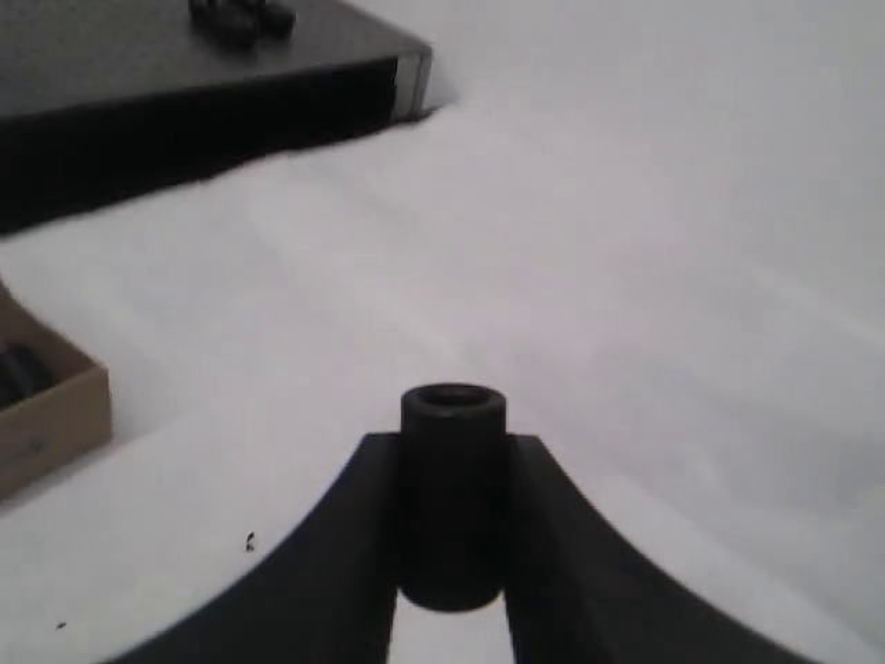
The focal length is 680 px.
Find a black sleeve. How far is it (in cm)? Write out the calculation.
Location: (452, 490)
Endpoints: (452, 383), (452, 612)
Apparent size = 612 - 383 = 229 px
True size ≈ 3.6 cm
Distance = focal length * true size / apparent size = 680 * 3.6 / 229 = 10.7 cm
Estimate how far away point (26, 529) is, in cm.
36.6
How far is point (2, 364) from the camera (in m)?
0.40
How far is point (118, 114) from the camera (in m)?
0.60
